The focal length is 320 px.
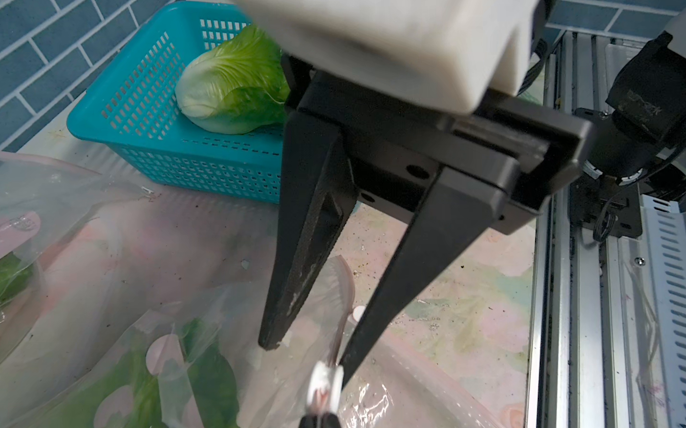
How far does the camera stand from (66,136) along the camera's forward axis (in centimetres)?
45.1

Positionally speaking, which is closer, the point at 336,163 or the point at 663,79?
the point at 336,163

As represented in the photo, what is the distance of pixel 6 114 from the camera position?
0.425 metres

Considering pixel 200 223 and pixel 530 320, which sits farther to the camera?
pixel 200 223

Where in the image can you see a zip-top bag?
(178, 375)

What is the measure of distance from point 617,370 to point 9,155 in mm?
744

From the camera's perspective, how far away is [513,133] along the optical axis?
0.096 m

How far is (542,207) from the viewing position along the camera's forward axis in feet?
0.348

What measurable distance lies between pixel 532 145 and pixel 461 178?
0.022m

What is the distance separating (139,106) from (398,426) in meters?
0.443

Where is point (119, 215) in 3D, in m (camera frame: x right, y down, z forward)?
(-0.279, 0.003, 0.380)

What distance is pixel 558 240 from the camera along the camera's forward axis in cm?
39.1

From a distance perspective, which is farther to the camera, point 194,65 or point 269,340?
point 194,65

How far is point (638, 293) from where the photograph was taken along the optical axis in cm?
36.2

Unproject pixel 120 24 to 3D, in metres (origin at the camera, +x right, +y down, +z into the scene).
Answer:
(-0.396, -0.314, 0.562)

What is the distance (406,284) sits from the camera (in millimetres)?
97

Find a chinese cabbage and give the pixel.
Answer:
(213,391)

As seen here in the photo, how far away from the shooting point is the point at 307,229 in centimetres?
11.2

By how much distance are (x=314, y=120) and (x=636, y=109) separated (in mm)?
392
